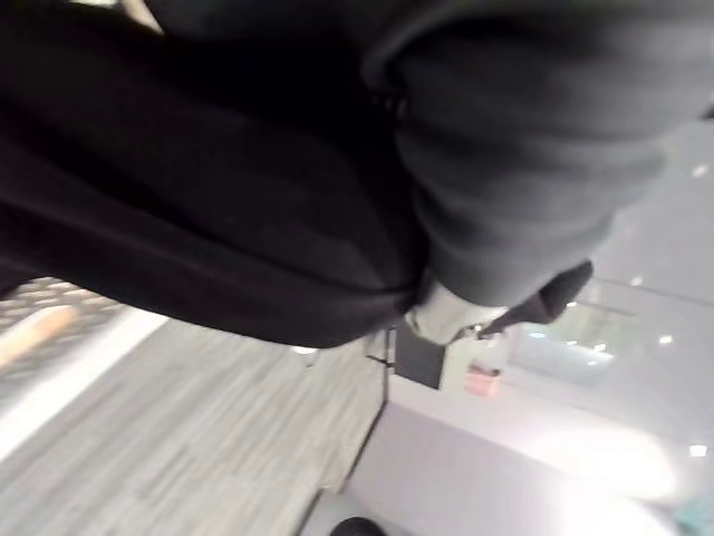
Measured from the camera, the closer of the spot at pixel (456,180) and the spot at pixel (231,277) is the spot at pixel (456,180).
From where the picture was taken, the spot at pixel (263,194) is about 10 centimeters away.
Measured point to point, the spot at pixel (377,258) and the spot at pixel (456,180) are 4 centimeters apart.
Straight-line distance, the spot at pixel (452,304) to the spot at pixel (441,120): 5 centimeters.
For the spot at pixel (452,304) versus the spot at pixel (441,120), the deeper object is the spot at pixel (452,304).
